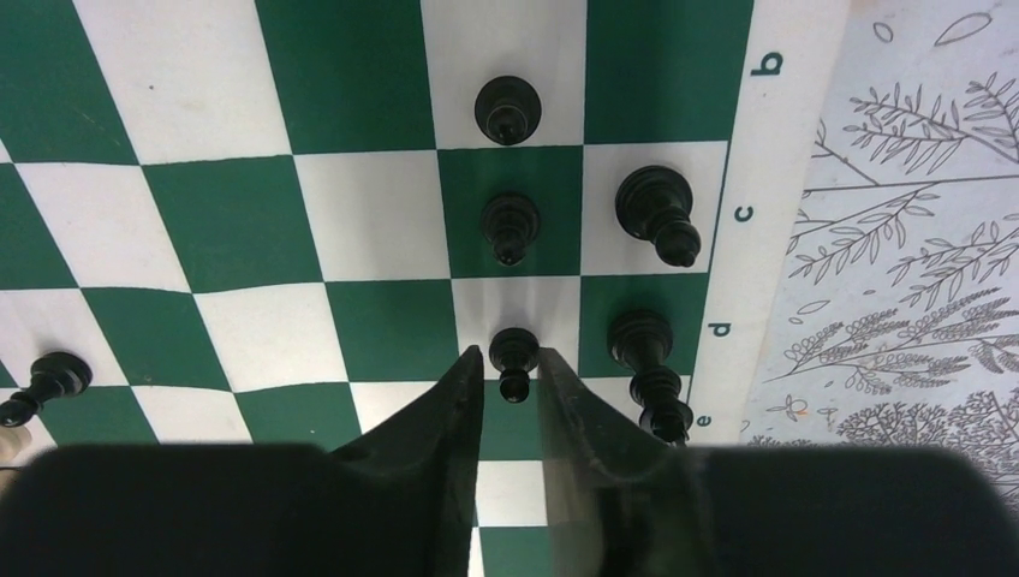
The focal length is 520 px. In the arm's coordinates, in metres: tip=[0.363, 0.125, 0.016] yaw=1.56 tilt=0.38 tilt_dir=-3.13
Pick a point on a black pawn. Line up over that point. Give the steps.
Black pawn: at (514, 351)
Where the gripper would land: (511, 349)
Gap right in the image ≈ 0.001 m
Gap up in the image ≈ -0.001 m
Image right, in the arm's axes = (cos(yaw), sin(yaw)) = (cos(1.56), sin(1.56)) = (0.011, 1.000)
Image up, in the arm's axes = (-sin(yaw), cos(yaw)) = (-1.000, 0.011)
Move = gap right × image right + gap up × image up = 0.001 × (0.011, 1.000) + (-0.001) × (-1.000, 0.011) = (0.001, 0.001) m
Target = tip + move = (0.363, 0.125) + (0.001, 0.001) = (0.364, 0.126) m
Distance to move = √(0.001² + 0.001²) = 0.001 m
Lined up already (within 0.02 m)? 0.001 < 0.02, so yes
